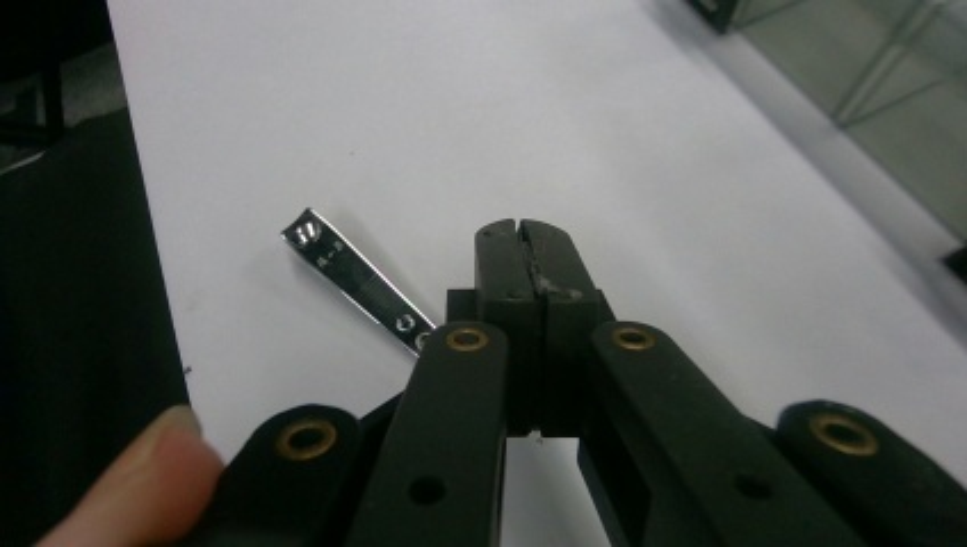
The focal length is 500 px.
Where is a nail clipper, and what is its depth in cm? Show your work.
Pixel: (359, 281)
Edge pixels: (348, 295), (375, 267)
Span in the image = √((375 - 348)² + (295 - 267)²) = 39 px
Real span ≈ 1.0 cm
Depth = focal length · real span / span in the image = 500 · 1.0 / 39 = 12.8 cm
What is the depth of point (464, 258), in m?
0.143
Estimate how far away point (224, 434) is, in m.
0.131
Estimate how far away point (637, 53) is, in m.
0.162
